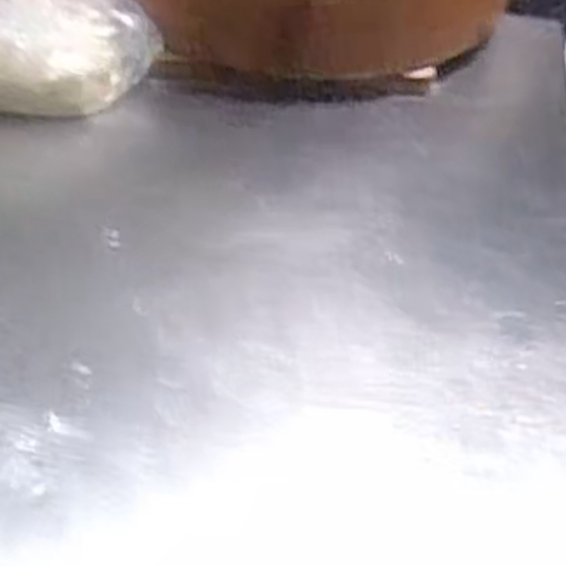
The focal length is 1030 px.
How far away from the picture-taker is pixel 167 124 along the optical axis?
0.886m

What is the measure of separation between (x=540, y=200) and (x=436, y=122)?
0.127 metres

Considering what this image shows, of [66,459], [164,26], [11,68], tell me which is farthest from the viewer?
[164,26]

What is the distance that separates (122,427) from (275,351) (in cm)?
12.1

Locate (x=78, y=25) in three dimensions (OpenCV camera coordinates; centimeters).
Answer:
(-17.4, -22.0, 87.2)

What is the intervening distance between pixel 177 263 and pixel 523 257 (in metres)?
0.263

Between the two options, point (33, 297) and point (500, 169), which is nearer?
point (33, 297)

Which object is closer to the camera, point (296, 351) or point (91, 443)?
point (91, 443)

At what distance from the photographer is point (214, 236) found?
773 millimetres

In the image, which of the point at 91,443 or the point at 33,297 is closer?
the point at 91,443

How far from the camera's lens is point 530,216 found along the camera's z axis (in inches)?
32.98

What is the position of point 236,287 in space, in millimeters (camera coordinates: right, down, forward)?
(-33, 3, 737)

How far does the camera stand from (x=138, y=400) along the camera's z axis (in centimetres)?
65.5

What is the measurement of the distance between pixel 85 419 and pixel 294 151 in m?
0.332

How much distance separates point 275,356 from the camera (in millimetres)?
695

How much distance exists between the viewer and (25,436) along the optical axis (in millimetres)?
622

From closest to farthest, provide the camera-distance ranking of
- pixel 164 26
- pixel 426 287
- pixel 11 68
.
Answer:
pixel 426 287, pixel 11 68, pixel 164 26

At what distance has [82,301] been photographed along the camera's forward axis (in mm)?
704

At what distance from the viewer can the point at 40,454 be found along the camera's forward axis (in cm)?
61.6

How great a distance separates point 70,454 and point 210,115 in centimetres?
38.0

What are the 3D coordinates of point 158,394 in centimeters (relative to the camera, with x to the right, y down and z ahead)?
(-8.0, 7.3, 66.1)

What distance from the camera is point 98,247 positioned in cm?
75.3

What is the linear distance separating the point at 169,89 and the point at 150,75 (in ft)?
0.068
